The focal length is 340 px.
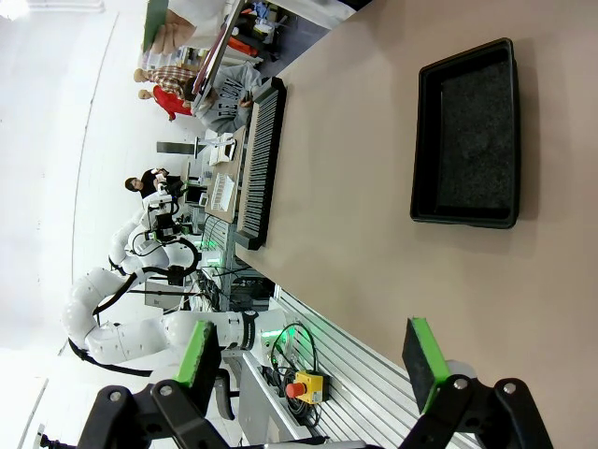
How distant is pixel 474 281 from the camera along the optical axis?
317mm

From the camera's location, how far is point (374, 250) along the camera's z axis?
0.482 meters

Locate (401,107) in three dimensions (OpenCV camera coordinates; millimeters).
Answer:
(144, -178, 447)

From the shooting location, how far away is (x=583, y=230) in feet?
0.688

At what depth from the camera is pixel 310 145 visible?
2.339ft

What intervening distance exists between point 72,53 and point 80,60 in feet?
0.673

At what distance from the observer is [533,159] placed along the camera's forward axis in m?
0.260

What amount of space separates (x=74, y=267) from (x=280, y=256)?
5.210m

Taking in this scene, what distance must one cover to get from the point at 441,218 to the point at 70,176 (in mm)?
5476

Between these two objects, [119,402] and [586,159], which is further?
[586,159]

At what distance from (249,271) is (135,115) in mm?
3902

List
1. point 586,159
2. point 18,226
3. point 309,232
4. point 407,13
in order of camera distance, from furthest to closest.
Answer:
point 18,226 > point 309,232 > point 407,13 > point 586,159

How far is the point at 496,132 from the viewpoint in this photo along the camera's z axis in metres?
0.286

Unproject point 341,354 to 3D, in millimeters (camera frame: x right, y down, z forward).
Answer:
(101, 307, 794)

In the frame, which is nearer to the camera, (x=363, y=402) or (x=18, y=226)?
(x=363, y=402)

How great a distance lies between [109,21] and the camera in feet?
13.113

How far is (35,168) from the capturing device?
394.4 cm

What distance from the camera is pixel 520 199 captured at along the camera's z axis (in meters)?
0.272

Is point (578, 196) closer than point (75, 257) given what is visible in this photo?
Yes

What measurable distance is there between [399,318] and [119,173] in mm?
5281

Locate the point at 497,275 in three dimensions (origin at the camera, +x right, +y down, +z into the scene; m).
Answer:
(0.194, 0.044, 0.291)

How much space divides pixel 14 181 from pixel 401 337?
18.818ft

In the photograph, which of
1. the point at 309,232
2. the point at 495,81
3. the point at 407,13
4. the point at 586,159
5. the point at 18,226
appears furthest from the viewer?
the point at 18,226
